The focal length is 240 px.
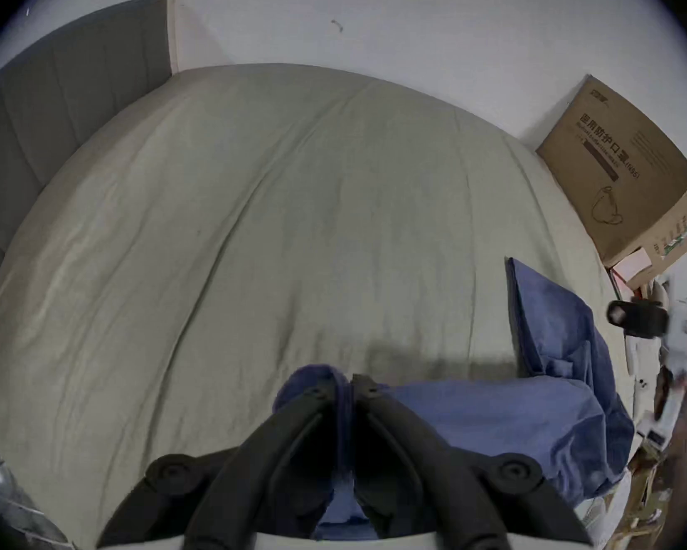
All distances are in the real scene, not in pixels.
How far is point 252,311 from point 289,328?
0.034 m

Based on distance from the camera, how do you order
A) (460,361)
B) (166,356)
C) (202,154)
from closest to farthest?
(166,356)
(460,361)
(202,154)

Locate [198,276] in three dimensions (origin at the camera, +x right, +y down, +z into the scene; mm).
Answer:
(-131, 0, 188)

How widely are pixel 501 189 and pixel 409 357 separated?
402 mm

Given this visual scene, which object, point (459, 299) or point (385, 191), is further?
point (385, 191)

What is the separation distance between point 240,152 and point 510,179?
54.3 centimetres

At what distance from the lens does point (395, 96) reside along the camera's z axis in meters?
0.526

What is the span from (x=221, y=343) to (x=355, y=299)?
0.391 feet

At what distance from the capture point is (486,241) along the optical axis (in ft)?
0.940

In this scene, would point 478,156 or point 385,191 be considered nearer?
point 385,191

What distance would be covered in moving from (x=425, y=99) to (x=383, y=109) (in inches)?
11.00

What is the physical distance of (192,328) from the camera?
0.544 ft

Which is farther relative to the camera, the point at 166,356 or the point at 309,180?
the point at 309,180

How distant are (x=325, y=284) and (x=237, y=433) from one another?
143 mm

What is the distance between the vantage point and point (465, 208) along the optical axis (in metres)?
0.311

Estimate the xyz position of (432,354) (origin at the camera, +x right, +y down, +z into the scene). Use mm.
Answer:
(80, 72, 195)

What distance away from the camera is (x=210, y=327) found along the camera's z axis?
0.170 metres

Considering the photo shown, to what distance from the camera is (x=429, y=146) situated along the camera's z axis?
0.390 metres

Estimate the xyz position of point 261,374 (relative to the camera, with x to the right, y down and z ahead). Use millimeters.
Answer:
(-62, 75, 162)

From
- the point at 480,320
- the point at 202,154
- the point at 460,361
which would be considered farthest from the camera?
the point at 202,154

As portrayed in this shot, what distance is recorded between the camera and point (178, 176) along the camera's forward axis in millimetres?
241

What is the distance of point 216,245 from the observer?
206 mm

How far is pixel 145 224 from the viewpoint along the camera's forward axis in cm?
20.0
